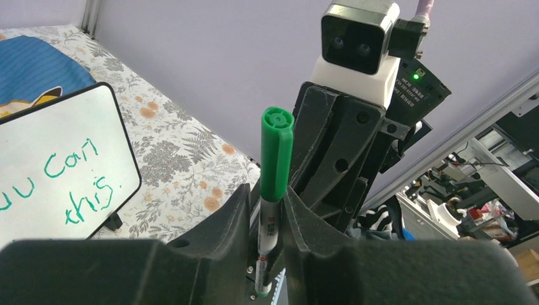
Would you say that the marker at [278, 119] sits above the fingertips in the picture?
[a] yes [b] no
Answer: [a] yes
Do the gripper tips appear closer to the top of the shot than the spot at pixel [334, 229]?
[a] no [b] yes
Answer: [b] yes
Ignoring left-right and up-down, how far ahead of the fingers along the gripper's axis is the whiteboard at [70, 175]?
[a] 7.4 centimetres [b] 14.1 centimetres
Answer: [b] 14.1 centimetres
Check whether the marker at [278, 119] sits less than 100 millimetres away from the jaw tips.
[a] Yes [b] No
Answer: [a] Yes
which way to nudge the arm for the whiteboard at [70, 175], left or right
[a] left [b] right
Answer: [a] left
